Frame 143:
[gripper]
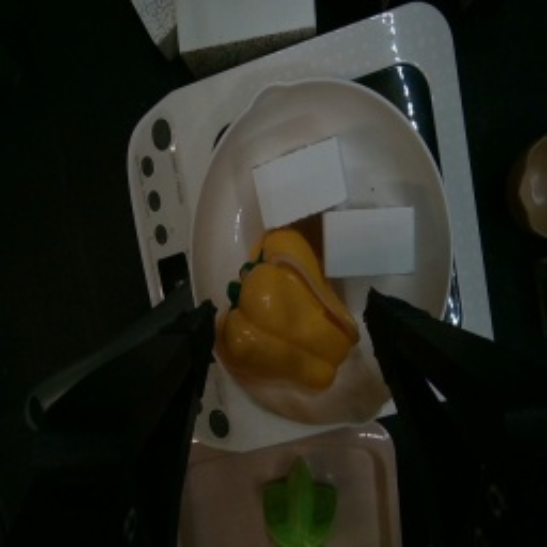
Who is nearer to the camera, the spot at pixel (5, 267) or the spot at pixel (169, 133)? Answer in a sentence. The spot at pixel (169, 133) is nearer.
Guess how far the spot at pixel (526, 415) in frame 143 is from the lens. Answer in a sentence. It's 7.1 cm away.
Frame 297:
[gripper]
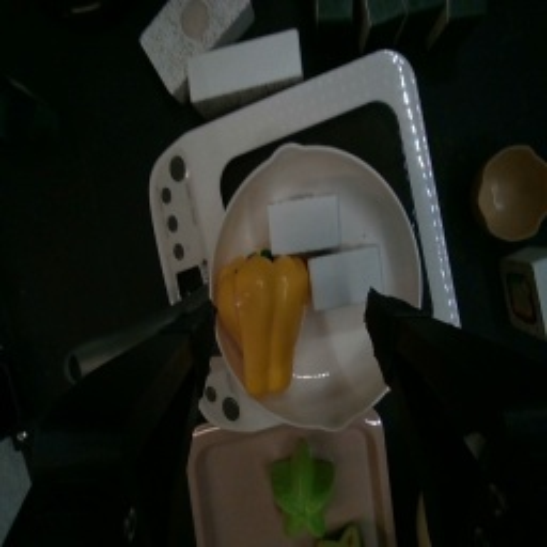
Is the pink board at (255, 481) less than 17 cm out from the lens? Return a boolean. false
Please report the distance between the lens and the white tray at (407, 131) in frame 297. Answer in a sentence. It's roughly 20.6 cm from the lens.
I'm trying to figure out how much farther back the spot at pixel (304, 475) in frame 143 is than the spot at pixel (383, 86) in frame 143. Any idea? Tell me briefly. Approximately 4.0 cm.
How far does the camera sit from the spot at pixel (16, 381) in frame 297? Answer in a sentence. It's 27.0 cm away.
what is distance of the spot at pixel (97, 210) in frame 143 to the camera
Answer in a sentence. The depth is 21.6 cm.
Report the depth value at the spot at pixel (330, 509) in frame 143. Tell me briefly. 20.7 cm.
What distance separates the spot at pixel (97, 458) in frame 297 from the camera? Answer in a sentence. It's about 7.0 cm away.
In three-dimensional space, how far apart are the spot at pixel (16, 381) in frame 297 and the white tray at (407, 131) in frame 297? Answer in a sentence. My estimate is 32.6 cm.
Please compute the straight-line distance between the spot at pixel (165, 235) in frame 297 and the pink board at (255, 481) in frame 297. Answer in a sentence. They're about 15.6 cm apart.
